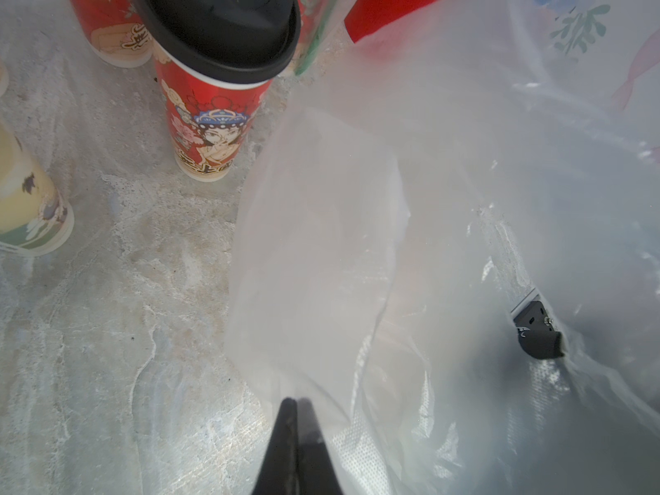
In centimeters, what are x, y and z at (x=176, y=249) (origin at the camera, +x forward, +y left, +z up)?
(25.7, 15.1, -0.2)

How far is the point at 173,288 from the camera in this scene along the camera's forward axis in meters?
0.250

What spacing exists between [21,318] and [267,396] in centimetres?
21.7

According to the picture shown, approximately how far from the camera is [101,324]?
0.715 feet

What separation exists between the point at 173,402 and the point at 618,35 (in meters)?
0.780

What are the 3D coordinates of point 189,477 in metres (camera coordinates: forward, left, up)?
(0.231, 0.126, -0.191)

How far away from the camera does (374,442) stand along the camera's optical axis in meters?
0.315

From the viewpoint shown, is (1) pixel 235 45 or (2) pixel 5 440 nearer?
(1) pixel 235 45

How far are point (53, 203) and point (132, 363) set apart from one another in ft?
0.444

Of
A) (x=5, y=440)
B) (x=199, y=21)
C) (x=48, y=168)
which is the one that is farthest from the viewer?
(x=48, y=168)

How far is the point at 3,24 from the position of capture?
0.724 ft

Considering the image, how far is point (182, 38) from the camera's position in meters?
0.128

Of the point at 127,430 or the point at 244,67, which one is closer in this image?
the point at 244,67

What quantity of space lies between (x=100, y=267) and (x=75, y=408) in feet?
0.355

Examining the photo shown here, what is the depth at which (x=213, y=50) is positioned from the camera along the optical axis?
0.132 meters

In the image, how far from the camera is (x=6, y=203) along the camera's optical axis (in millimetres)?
130

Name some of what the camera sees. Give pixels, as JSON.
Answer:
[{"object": "clear carrier bag", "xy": [446, 205]}]

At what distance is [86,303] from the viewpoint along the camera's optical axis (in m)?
0.215
